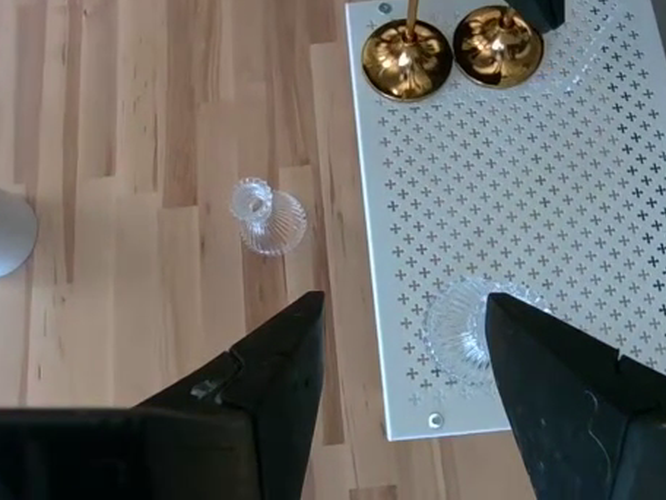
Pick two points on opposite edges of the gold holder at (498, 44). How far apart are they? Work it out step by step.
Actual span ≈ 6.3 cm
Edges: (465, 17), (526, 78)
Span in pixels = √((526 − 465)² + (78 − 17)²) = 86 px
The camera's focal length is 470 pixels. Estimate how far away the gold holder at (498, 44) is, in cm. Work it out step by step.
Distance from the camera = focal length × actual span ÷ span in pixels = 470 × 6.3 ÷ 86 = 34.4 cm
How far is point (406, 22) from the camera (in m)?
0.326
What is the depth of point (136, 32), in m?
0.550
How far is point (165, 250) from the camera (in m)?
0.491
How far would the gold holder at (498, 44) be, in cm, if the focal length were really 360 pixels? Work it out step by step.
Distance from the camera = focal length × actual span ÷ span in pixels = 360 × 6.3 ÷ 86 = 26.4 cm
